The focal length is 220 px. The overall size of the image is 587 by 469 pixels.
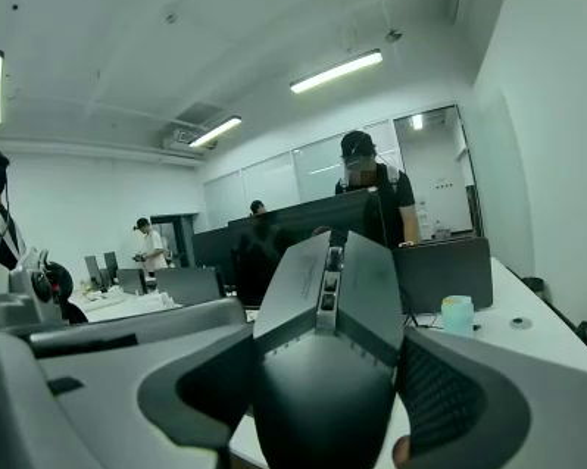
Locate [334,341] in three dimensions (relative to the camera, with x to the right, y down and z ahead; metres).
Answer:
(0.014, 0.039, 0.076)

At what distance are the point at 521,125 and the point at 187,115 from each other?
488.7cm

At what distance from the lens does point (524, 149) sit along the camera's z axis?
1.18 m

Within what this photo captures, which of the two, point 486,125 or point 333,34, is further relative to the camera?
point 333,34

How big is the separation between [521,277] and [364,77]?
327.2cm

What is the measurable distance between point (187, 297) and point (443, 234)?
307.2 cm

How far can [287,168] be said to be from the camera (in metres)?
3.55

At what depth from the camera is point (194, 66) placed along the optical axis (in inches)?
103.00

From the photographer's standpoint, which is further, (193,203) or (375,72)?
(193,203)

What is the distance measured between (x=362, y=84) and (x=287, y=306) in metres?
3.49

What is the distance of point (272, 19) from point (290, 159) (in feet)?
6.57

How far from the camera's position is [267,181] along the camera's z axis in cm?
380.6

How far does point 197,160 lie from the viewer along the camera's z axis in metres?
4.45

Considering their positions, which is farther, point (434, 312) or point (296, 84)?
point (296, 84)

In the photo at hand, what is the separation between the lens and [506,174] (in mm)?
1593

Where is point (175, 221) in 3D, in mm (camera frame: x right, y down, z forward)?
(-2584, -267, 4728)

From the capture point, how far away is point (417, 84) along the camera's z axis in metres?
2.27

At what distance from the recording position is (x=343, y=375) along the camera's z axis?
0.07m

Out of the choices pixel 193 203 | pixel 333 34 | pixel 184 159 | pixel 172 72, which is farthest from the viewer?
pixel 193 203

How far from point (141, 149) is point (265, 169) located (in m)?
2.15

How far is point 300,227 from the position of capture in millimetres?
733

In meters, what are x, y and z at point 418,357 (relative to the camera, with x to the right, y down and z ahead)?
(0.042, 0.045, 0.065)

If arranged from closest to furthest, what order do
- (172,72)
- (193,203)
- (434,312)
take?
(434,312) → (172,72) → (193,203)
